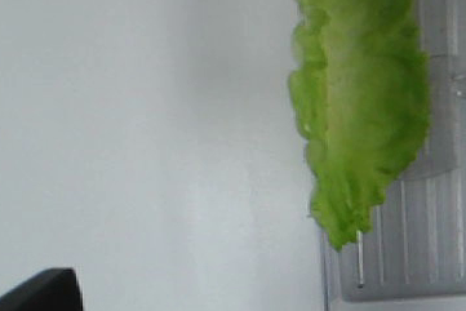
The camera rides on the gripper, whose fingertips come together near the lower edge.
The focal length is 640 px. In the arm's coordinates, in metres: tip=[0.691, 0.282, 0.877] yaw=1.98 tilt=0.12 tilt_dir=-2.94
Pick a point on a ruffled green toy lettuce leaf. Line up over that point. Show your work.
Ruffled green toy lettuce leaf: pixel (359, 87)
Spot straight below the gripper: (315, 151)
Offset right in the image: about 0.018 m
Offset up in the image: about 0.021 m
Image right, in the arm's axes = (cos(yaw), sin(yaw)) = (cos(1.98), sin(1.98)) = (-0.398, 0.917)
Image up, in the arm's axes = (-sin(yaw), cos(yaw)) = (-0.917, -0.398)
Move = offset right * image right + offset up * image up = 0.018 * (-0.398, 0.917) + 0.021 * (-0.917, -0.398) = (-0.026, 0.008) m
New position = tip + move = (0.691, 0.282) + (-0.026, 0.008) = (0.665, 0.290) m
Length of the move = sqrt((-0.026)^2 + 0.008^2) = 0.027 m
Lined up already (within 0.02 m)? 0.027 >= 0.02, so no
